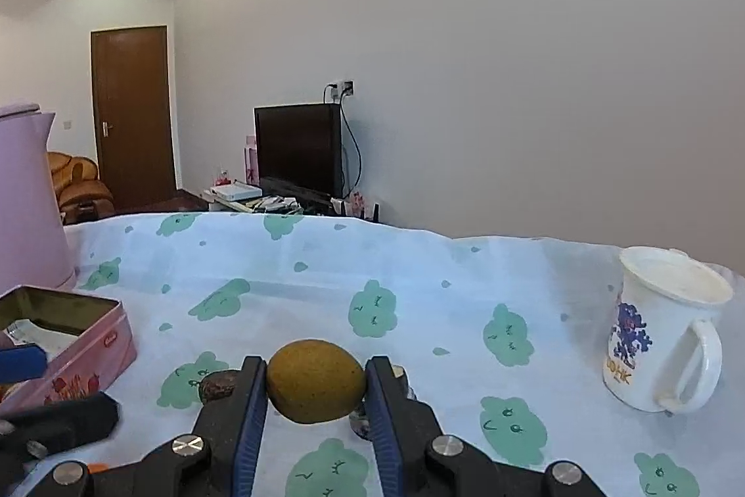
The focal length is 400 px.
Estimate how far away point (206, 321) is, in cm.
35.5
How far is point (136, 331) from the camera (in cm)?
34.1
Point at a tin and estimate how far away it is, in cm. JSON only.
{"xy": [92, 344], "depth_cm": 24.9}
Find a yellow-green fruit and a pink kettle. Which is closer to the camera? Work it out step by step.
Yellow-green fruit: pixel (315, 390), depth: about 10.8 cm
Pink kettle: pixel (3, 206), depth: about 33.7 cm
Depths: 10.8 < 33.7
Closer to the camera: yellow-green fruit
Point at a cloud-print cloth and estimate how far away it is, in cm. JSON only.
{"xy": [439, 272], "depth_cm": 35.9}
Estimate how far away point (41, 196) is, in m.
0.377
